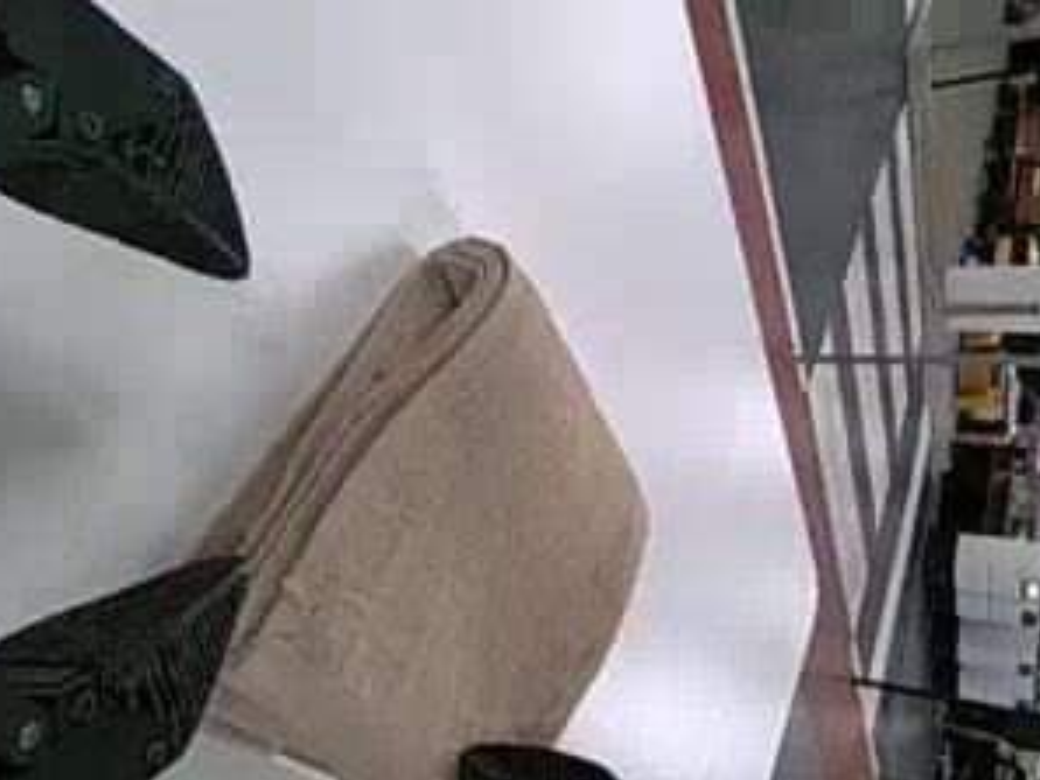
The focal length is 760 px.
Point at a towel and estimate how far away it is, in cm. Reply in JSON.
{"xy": [435, 519], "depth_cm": 27.2}
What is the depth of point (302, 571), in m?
0.23
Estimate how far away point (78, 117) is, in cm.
12.7
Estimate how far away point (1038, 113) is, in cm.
876.6
